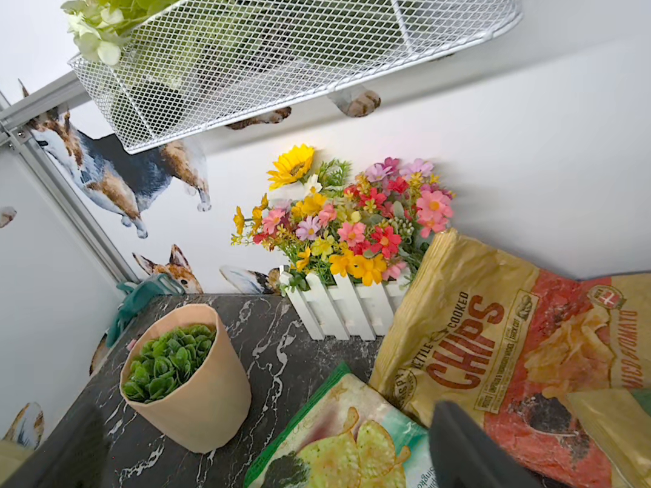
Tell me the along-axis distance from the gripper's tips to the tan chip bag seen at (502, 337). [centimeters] 27.0 centimeters
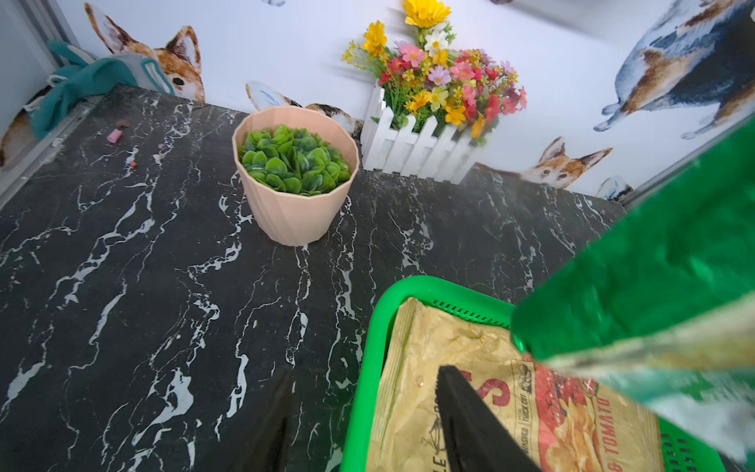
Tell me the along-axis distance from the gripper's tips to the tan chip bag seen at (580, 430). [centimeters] 8.2 centimeters
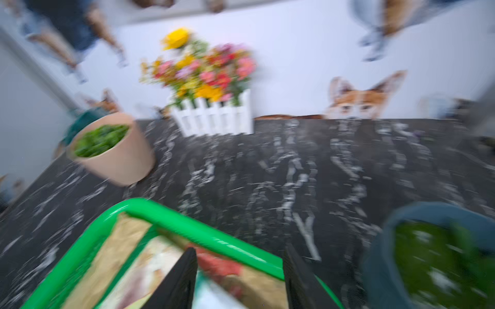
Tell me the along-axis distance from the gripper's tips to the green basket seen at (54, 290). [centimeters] 7.2 centimeters
